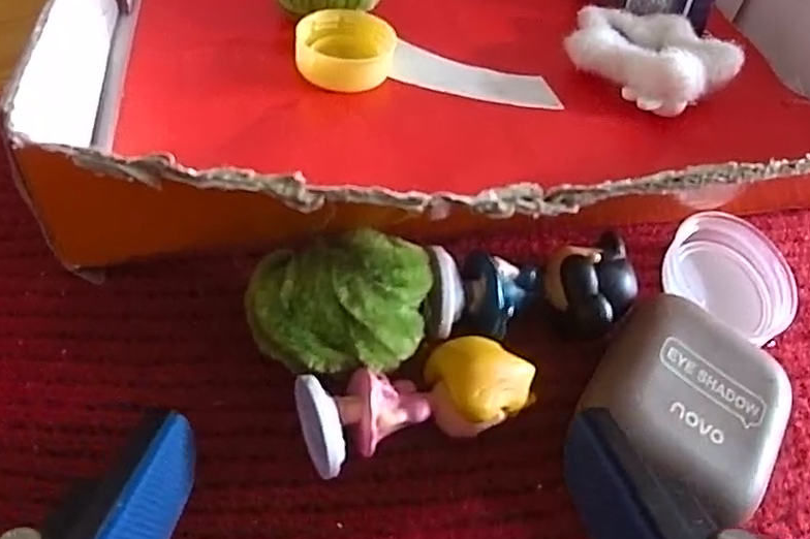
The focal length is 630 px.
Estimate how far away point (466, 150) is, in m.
0.171
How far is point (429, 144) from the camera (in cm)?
17.1
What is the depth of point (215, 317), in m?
0.141
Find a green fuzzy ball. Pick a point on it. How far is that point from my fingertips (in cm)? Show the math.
Where the fingertips would meet: pixel (377, 417), depth ≈ 13.1 cm
Green fuzzy ball: pixel (329, 309), depth ≈ 11.6 cm
Forward = object depth - fingertip depth = 11.6 - 13.1 = -1.5 cm
Right of the fingertips ≈ -0.9 cm
Down from the fingertips ≈ -2.4 cm
Total distance = √(forward² + right² + down²) = √((-1.5)² + (-0.9)² + (-2.4)²) = 3.0 cm
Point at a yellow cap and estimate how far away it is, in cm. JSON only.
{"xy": [346, 52], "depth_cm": 19.1}
